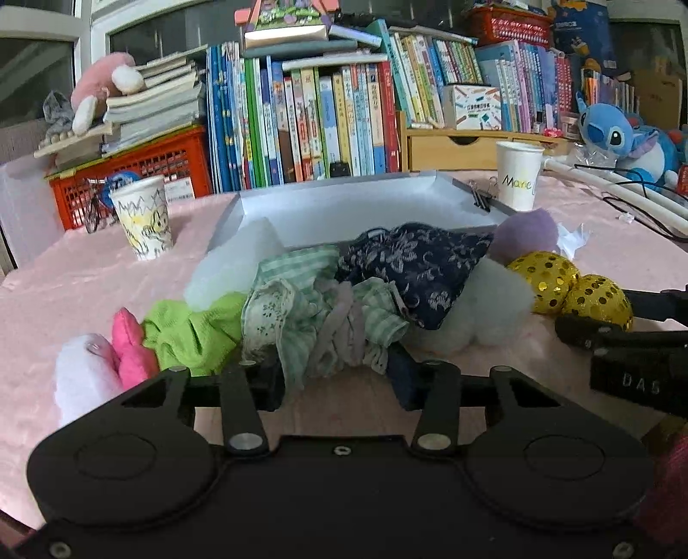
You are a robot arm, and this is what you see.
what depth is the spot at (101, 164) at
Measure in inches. 18.2
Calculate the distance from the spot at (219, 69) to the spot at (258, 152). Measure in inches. 7.2
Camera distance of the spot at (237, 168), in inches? 21.9
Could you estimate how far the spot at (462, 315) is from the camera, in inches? 6.6
